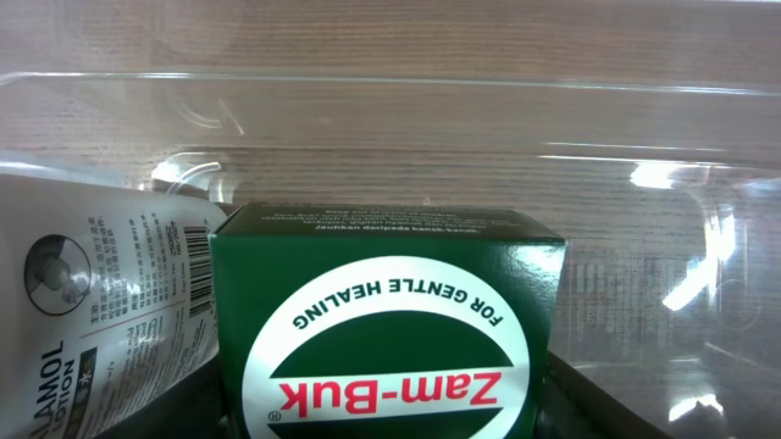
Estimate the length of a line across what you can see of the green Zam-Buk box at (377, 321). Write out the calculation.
Real span ≈ 6.1 cm
Edge pixels: (219, 321), (549, 321)
Span in the image = 549 − 219 = 330 px
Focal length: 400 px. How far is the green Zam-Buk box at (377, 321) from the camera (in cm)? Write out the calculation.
Distance from the camera = focal length × real span ÷ span in the image = 400 × 6.1 ÷ 330 = 7.4 cm
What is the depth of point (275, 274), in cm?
6.8
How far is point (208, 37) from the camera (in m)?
0.155
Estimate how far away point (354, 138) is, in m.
0.156
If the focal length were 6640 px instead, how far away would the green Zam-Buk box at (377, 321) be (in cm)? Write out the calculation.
Distance from the camera = focal length × real span ÷ span in the image = 6640 × 6.1 ÷ 330 = 122.7 cm
